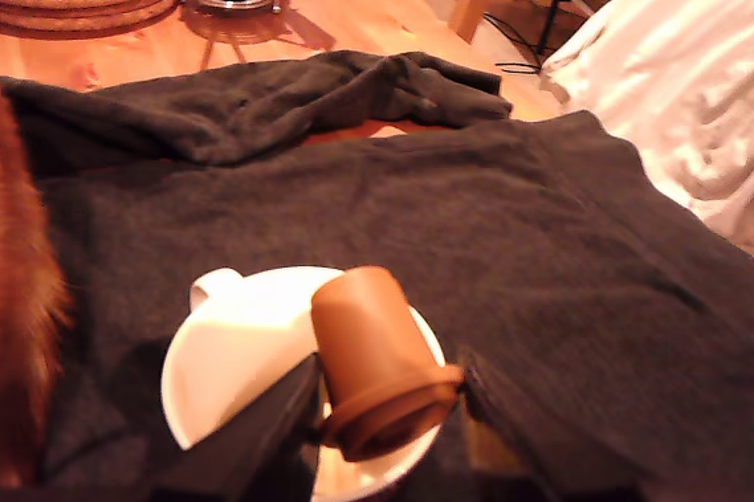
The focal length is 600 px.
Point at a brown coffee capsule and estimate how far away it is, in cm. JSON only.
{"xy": [390, 390], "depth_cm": 11.0}
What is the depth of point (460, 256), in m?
0.33
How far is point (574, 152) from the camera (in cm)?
40.2
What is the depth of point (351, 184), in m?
0.36
